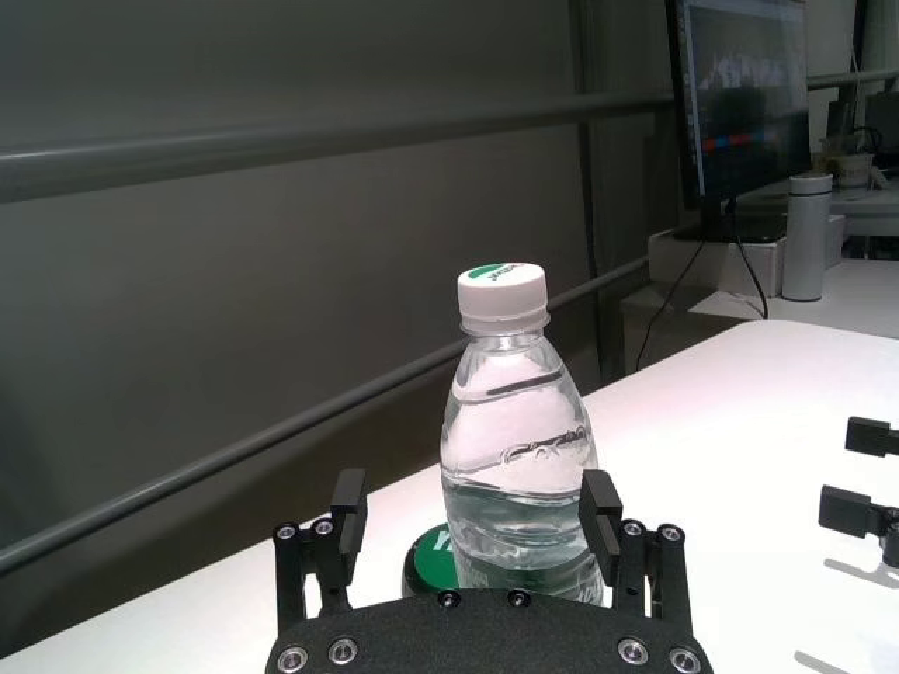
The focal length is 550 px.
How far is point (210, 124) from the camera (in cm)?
76.1
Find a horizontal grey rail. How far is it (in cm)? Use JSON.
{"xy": [107, 513], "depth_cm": 60.0}
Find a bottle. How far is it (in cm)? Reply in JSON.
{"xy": [516, 441], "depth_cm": 20.0}
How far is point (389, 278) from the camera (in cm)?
101.3
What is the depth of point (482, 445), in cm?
20.4
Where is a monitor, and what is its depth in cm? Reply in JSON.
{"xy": [738, 49], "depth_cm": 97.6}
